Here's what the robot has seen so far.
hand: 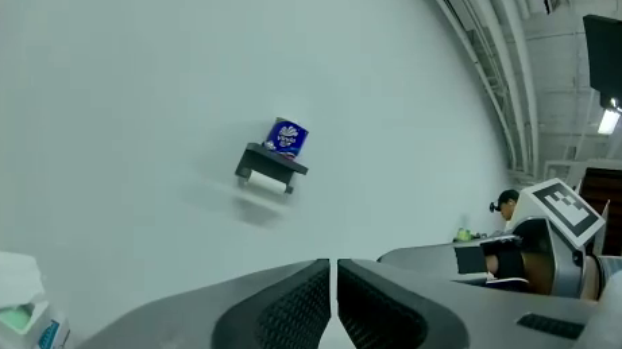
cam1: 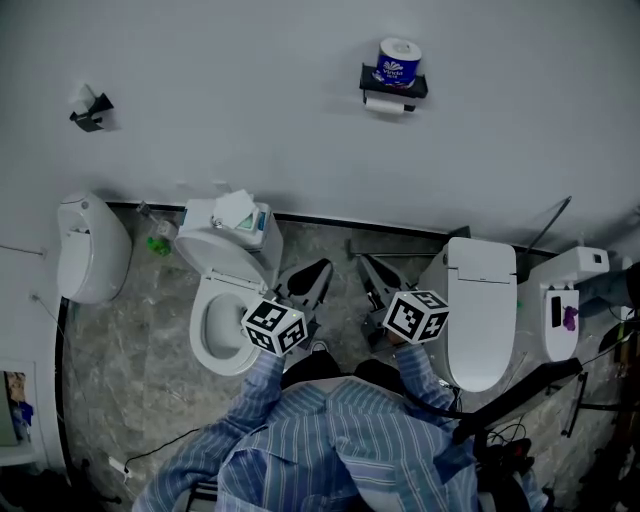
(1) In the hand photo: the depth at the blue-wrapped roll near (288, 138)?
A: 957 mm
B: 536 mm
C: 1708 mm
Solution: B
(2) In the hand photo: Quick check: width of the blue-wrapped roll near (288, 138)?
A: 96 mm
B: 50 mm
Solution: A
